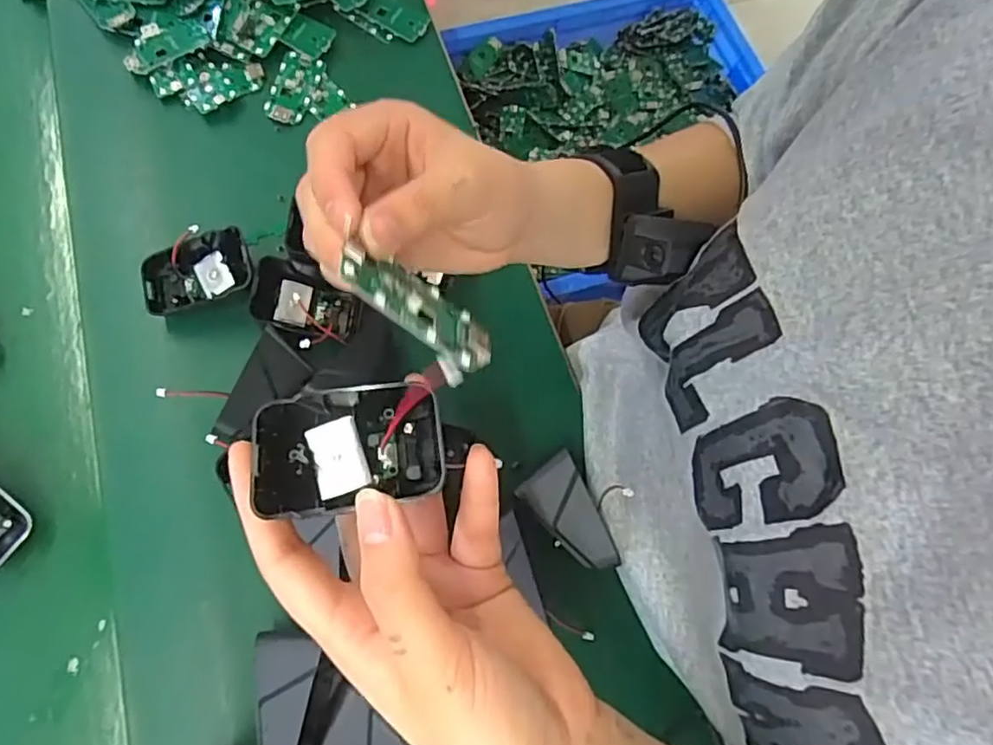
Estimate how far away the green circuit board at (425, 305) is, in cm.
22.1
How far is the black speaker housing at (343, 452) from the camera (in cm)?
23.8
